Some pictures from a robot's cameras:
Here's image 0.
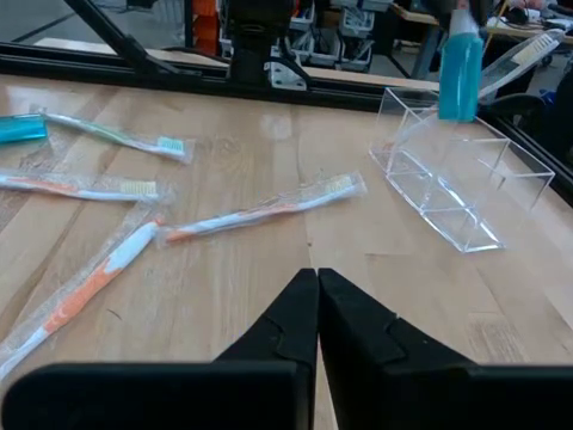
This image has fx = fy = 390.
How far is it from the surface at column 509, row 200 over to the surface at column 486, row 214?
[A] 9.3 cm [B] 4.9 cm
B
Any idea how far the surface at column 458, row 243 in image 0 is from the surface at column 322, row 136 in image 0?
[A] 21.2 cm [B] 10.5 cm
A
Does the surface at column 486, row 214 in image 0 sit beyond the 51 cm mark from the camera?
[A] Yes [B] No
B
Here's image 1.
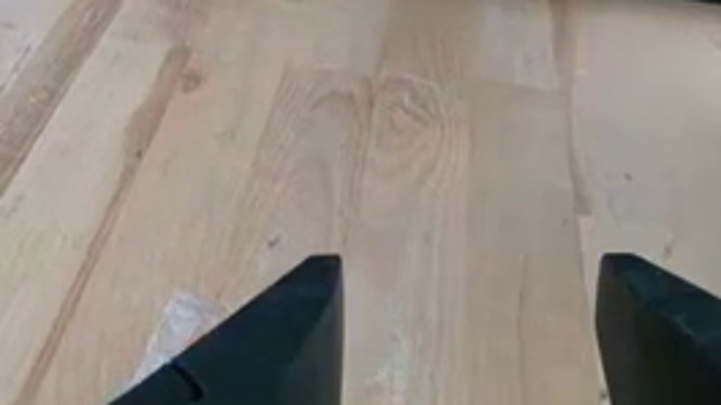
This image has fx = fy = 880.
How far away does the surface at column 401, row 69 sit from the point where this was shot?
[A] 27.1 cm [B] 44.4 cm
B
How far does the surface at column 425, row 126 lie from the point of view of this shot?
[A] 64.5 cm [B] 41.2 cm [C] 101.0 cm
B
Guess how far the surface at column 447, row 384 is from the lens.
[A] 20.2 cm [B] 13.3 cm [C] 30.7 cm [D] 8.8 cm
C
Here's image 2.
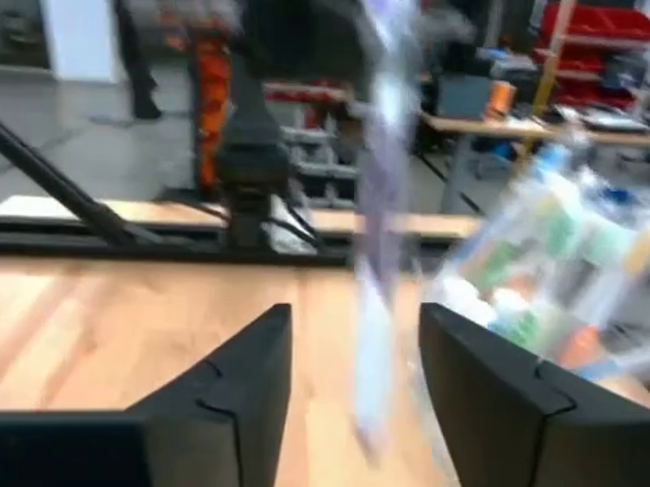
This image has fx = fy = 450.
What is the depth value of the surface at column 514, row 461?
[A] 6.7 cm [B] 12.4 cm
A
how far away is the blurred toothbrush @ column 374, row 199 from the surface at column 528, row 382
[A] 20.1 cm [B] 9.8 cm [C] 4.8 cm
B
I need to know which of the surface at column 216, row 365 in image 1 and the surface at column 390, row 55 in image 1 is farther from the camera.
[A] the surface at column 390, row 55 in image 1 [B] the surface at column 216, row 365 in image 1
A
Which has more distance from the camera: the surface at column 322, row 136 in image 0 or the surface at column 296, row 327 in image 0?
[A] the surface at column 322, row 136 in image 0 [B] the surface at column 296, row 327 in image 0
A
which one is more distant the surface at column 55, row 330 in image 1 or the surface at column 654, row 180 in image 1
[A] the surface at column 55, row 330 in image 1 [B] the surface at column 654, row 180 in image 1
B
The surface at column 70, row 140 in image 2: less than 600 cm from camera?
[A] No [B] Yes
B
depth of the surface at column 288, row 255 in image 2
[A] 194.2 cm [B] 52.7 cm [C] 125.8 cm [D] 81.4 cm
B
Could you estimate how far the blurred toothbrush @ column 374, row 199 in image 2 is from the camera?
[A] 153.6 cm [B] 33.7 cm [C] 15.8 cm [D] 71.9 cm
C
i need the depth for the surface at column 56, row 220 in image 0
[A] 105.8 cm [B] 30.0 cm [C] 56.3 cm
B
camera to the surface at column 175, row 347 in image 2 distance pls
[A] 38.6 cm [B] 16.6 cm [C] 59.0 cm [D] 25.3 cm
A
